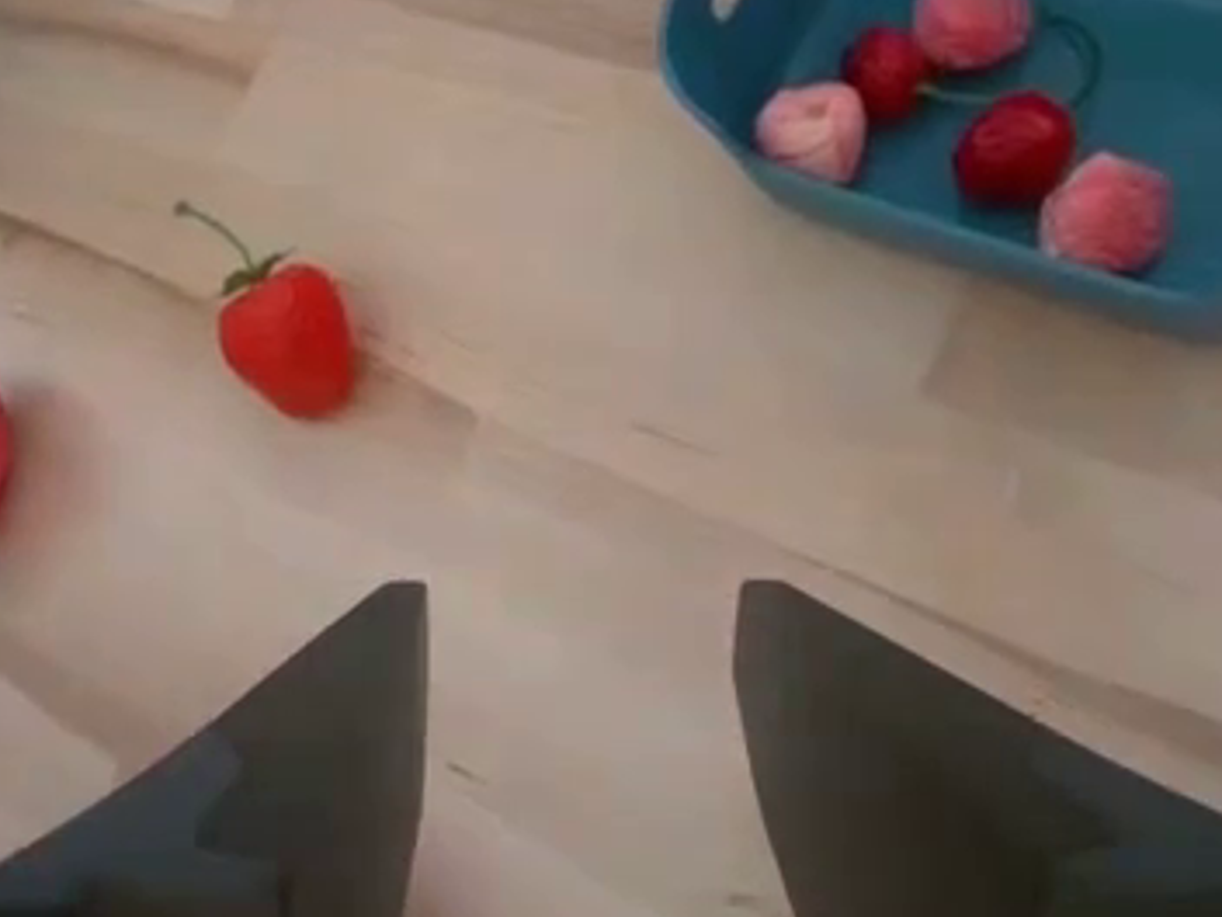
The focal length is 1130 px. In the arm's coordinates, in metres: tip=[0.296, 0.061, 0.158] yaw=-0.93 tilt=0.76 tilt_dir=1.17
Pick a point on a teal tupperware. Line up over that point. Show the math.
Teal tupperware: pixel (1126, 36)
Spot straight below the gripper: (860, 689)
Offset right in the picture ~ 0.075 m
Offset up in the picture ~ 0.152 m
Picture right, in the arm's axes = (cos(yaw), sin(yaw)) = (cos(-0.93), sin(-0.93)) = (0.598, -0.802)
Picture up, in the arm's axes = (-sin(yaw), cos(yaw)) = (0.802, 0.598)
Move = offset right * picture right + offset up * picture up = 0.075 * (0.598, -0.802) + 0.152 * (0.802, 0.598) = (0.167, 0.031) m
Goal = tip + move = (0.296, 0.061) + (0.167, 0.031) = (0.463, 0.092) m
Length of the move = sqrt(0.167**2 + 0.031**2) = 0.170 m
Lined up to begin with (within 0.02 m)? 0.170 >= 0.02, so no
